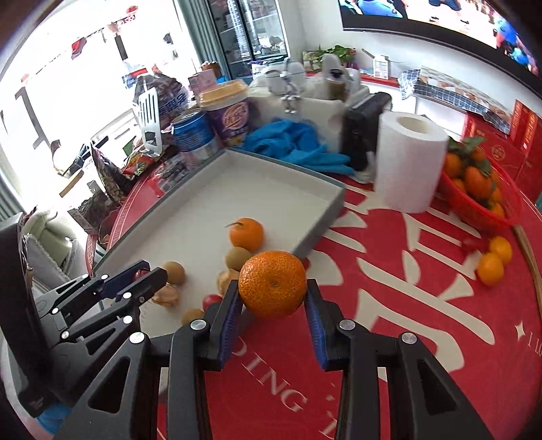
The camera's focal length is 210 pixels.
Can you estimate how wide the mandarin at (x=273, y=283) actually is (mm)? 36 millimeters
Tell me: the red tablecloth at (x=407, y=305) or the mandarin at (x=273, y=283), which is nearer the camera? the mandarin
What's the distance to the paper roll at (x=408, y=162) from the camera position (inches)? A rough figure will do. 7 inches
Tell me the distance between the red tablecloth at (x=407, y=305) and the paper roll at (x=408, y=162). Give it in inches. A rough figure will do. 5 inches
